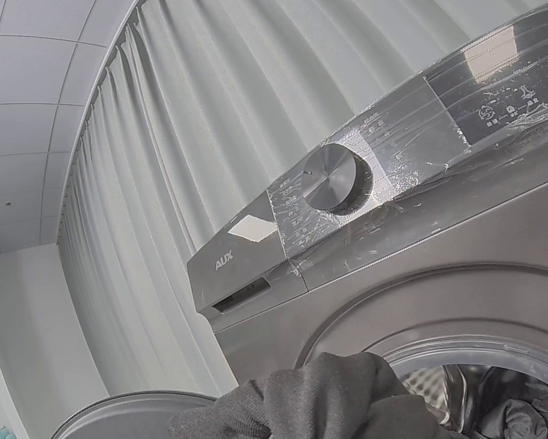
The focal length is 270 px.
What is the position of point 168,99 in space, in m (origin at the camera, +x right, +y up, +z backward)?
(-0.534, 0.621, -1.344)

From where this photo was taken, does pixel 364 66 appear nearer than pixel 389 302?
No

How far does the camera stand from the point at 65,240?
333.4cm

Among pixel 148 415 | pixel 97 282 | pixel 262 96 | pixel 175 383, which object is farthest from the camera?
pixel 97 282

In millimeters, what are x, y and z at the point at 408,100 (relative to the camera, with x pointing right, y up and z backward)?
(106, 102, -205)

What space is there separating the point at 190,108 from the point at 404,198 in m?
1.258

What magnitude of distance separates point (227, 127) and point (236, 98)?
0.124m

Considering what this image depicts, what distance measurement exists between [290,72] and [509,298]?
917 millimetres

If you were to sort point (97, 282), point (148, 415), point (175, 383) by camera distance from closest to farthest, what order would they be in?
point (148, 415) < point (175, 383) < point (97, 282)

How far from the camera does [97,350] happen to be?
9.240 ft

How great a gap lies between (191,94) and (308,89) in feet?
2.105

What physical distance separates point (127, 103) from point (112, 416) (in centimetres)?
193.7

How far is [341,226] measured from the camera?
0.237 m

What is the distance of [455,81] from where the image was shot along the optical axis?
178mm

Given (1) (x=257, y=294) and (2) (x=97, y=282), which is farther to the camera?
(2) (x=97, y=282)

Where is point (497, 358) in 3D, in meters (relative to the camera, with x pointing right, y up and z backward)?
(0.184, -0.105, -0.157)

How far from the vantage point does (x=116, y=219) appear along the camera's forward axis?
1.892 meters

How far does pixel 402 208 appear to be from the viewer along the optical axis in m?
0.205

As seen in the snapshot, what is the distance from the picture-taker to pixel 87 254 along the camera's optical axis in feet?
8.404

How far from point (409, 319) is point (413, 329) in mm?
11

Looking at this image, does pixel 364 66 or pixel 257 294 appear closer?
pixel 257 294

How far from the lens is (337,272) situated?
24.9 centimetres

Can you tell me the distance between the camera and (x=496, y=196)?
160 mm
